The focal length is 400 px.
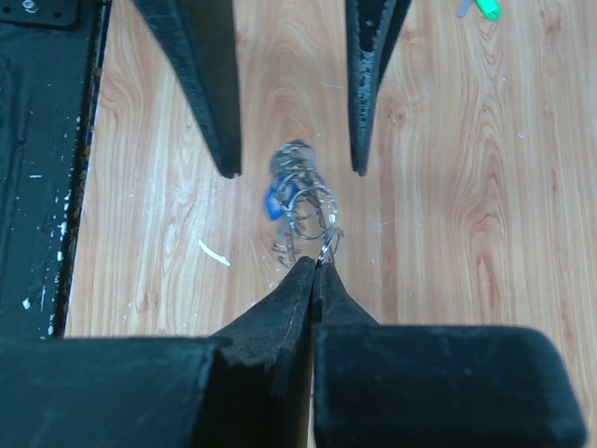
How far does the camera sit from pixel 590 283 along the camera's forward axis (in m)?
0.369

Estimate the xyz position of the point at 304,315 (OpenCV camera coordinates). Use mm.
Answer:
(2, 23, 101)

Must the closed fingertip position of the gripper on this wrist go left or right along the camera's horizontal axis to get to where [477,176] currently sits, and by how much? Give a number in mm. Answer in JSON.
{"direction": "right", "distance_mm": 170}

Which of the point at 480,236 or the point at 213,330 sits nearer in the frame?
the point at 213,330

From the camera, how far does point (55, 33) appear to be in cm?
37.6

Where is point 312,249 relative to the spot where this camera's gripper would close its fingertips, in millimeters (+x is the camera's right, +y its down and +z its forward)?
(6, 6, 213)

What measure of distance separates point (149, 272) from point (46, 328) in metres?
0.087

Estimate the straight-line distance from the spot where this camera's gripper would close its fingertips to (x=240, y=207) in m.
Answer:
0.221

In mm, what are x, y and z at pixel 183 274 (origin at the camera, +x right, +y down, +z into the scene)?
(-96, 43, 346)

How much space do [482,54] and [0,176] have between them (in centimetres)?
46.9

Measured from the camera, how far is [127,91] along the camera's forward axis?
1.227 ft

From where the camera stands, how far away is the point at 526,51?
0.414m

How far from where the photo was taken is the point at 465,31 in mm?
414

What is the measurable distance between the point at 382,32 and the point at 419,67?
1.109 ft

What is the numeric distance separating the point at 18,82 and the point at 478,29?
450 mm

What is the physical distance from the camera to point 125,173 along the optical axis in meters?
0.359

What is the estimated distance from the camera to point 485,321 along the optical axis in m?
0.355

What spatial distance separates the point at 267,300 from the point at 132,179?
0.292 metres

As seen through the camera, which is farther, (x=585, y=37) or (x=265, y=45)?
(x=585, y=37)

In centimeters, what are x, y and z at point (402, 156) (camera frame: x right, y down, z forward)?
(10.1, -6.6, 38.1)

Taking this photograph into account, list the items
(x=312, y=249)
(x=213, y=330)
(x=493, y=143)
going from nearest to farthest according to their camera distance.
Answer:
(x=213, y=330), (x=312, y=249), (x=493, y=143)

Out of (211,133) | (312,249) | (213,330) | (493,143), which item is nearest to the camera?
(211,133)

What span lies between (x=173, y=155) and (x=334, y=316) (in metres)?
0.310

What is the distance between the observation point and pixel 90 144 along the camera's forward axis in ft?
1.196

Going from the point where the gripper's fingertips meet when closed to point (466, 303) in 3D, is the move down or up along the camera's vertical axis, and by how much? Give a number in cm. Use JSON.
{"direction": "down", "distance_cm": 5.6}

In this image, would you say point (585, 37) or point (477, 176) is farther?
point (585, 37)

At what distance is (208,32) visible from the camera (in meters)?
0.116
